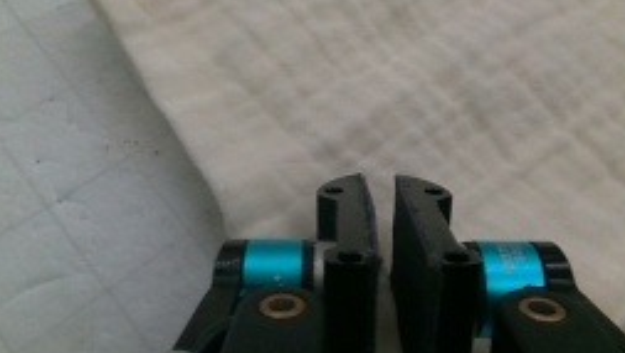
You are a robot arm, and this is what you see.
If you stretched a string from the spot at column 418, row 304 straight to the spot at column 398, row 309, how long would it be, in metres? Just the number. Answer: 0.011
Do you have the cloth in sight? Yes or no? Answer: Yes
